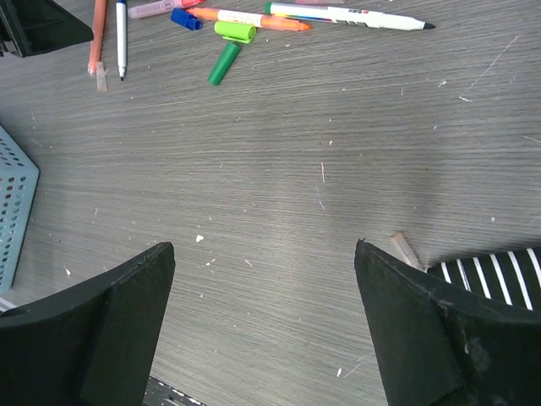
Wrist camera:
**Question:** Want the black-and-white striped cloth near (505, 277) farther from the image centre? Push it from which side, right or left?
**Answer:** left

**Question:** Is it true that the little blue cap near (181, 17) is anywhere but the right half of the image?
**Answer:** yes

**Question:** Turning the camera which way, right or left, would succeed in moving the little blue cap near (181, 17) toward the centre of the frame?
**Answer:** left

